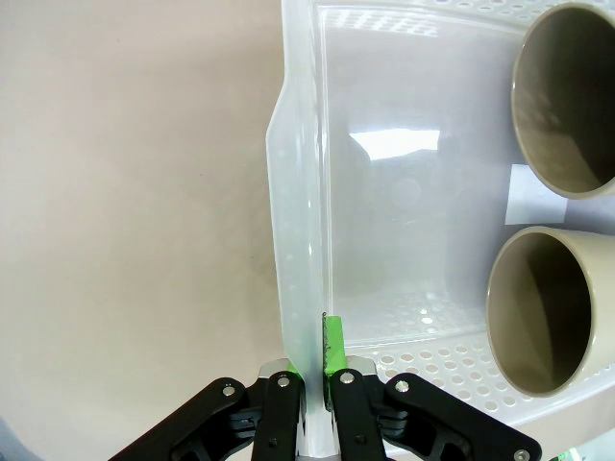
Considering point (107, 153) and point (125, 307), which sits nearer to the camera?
point (107, 153)

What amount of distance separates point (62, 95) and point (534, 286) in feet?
0.98

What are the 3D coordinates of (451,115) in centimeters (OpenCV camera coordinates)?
(7.4, -6.2, 16.2)

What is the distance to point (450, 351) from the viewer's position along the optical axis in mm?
201

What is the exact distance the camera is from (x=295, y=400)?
0.291 ft

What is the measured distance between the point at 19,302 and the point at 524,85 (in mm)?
373

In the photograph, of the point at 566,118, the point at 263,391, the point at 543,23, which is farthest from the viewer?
the point at 566,118

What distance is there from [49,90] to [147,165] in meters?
0.09

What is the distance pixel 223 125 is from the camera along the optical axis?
165mm

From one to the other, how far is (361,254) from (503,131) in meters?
0.11

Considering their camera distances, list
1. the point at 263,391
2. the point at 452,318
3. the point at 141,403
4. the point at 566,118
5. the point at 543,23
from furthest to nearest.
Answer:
the point at 141,403 > the point at 452,318 > the point at 566,118 > the point at 543,23 > the point at 263,391

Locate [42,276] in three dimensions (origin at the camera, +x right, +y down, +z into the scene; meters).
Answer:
(-0.191, 0.029, 0.200)

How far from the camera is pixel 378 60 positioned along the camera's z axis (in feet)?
0.50

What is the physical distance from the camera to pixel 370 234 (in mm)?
185

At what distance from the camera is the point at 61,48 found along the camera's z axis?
0.477ft

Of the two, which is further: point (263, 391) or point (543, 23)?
point (543, 23)

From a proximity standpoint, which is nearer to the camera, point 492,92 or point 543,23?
point 543,23

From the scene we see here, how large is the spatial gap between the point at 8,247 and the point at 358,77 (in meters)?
0.27

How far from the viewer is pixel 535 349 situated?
0.529ft

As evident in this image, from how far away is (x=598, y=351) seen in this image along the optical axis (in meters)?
0.11

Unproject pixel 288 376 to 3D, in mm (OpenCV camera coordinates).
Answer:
(-5, 42, 99)

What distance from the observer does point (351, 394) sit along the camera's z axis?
92mm

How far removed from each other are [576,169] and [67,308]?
331mm
